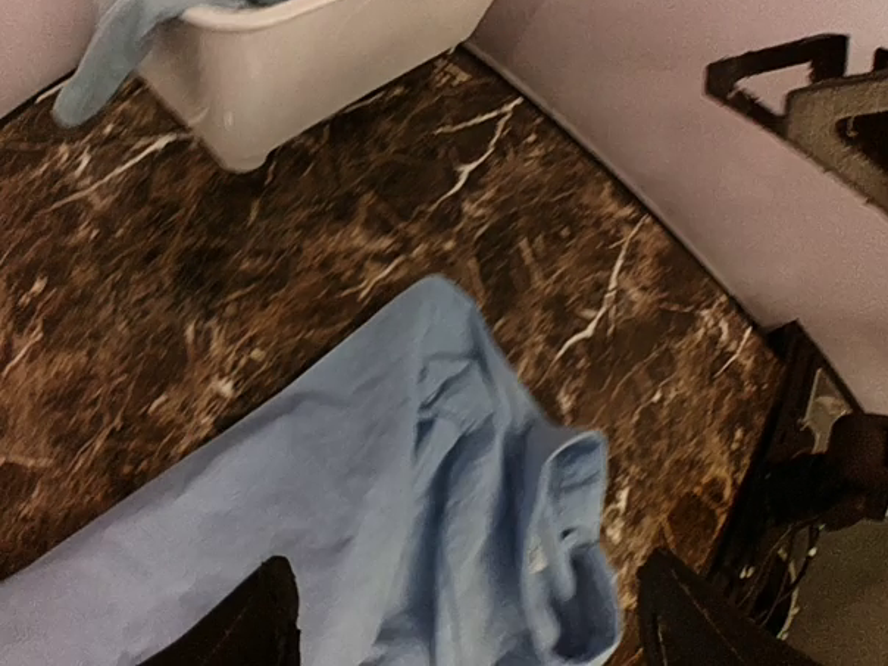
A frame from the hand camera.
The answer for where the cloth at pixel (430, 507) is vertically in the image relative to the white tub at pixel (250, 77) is down.
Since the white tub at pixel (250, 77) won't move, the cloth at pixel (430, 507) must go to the left in the image to meet it.
